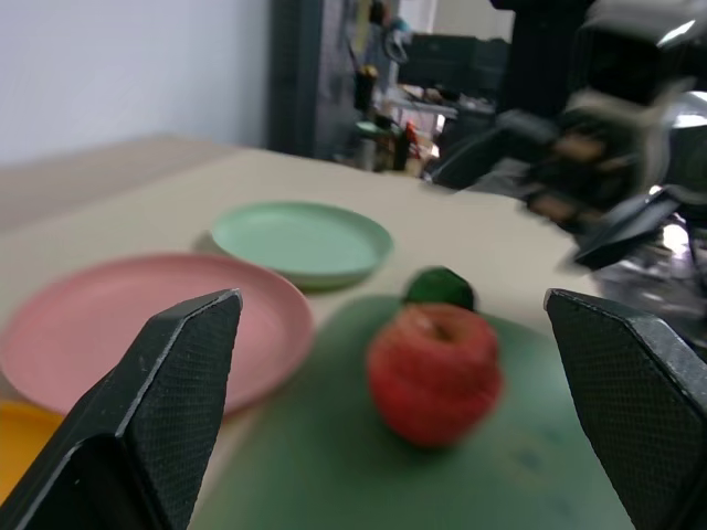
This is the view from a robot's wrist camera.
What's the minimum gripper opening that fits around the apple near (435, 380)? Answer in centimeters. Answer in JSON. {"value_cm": 7.9}
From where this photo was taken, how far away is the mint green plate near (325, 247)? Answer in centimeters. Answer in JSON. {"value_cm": 47.6}
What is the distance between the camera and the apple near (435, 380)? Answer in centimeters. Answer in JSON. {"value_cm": 21.7}
